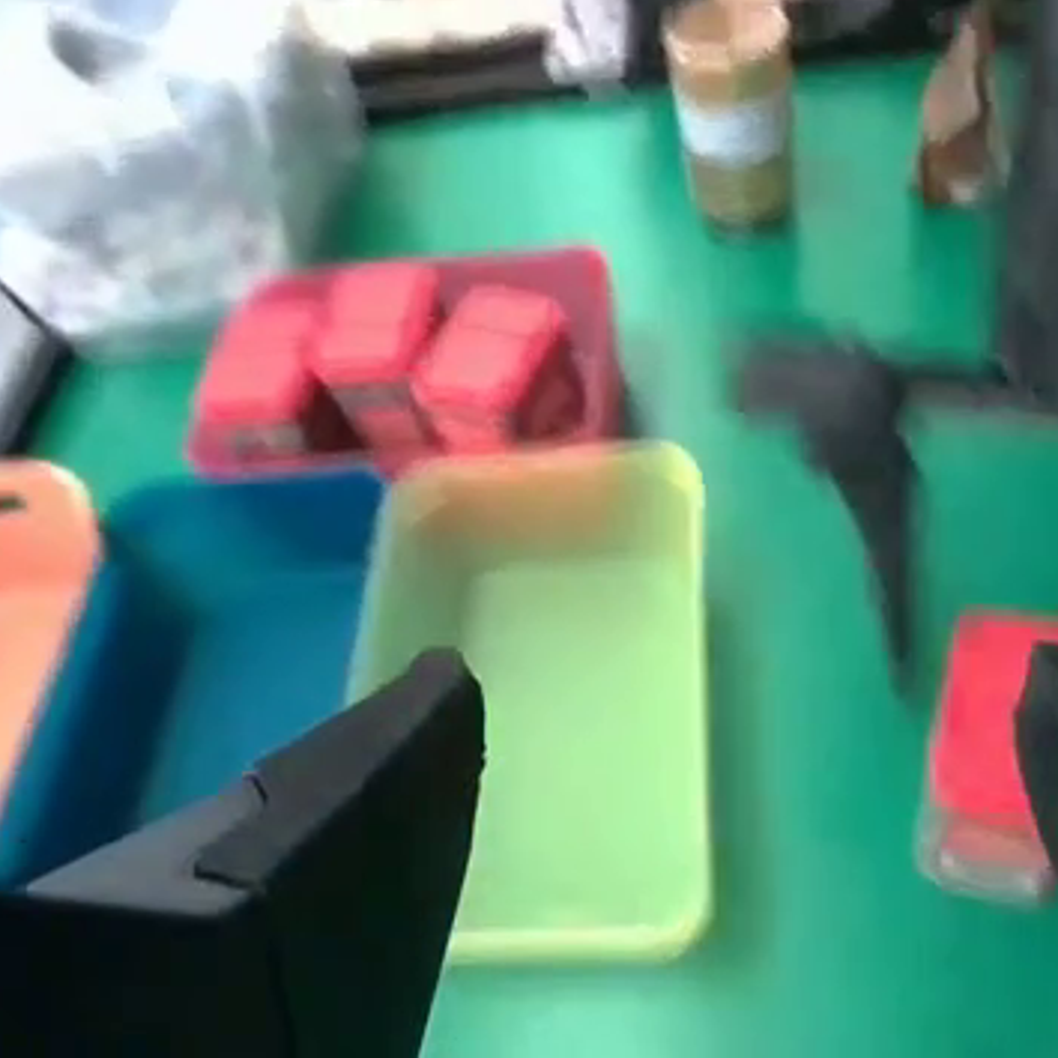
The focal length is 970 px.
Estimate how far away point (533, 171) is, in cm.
66.2
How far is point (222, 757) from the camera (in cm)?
43.2
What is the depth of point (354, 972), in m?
0.07
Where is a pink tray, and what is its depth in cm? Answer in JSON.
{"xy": [566, 270], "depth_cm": 48.9}
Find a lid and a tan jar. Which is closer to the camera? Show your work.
Lid: at (978, 787), depth: about 29.1 cm
Tan jar: at (724, 37), depth: about 54.5 cm
Comparison: 29.1 < 54.5
Closer: lid
